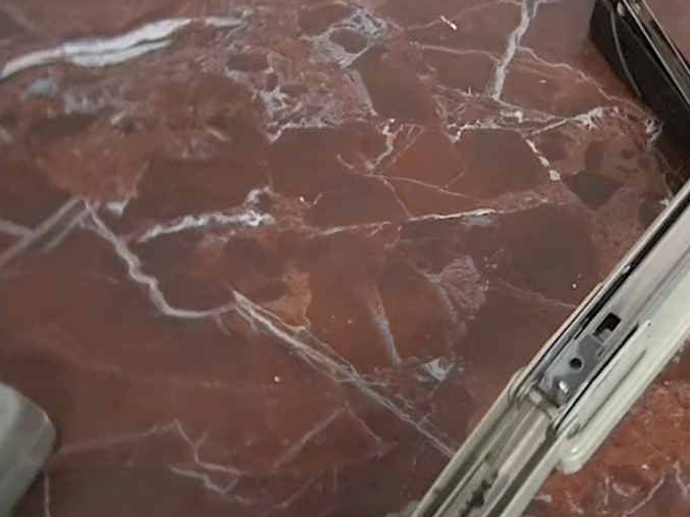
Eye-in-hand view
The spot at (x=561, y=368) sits 0.197 m from the camera.
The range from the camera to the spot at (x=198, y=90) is 0.372 m.
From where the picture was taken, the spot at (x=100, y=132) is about 0.359 m away.
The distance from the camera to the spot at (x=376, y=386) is 0.291 m.
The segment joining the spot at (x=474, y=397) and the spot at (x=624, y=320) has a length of 0.100 m.
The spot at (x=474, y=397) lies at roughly 0.286 m from the camera.
